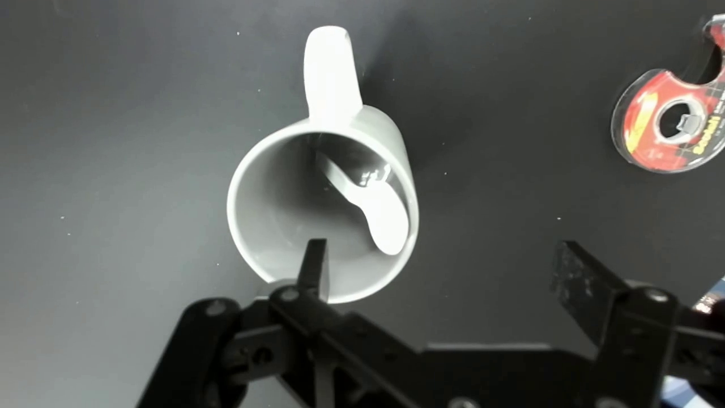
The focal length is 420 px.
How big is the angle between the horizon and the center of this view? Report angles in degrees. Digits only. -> 68
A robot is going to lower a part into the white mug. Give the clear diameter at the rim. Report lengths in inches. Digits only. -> 3.1
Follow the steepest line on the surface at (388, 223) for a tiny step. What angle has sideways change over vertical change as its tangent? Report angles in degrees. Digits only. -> 33
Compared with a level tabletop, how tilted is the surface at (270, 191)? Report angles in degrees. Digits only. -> 90
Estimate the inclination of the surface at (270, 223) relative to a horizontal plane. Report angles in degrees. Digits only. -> 90
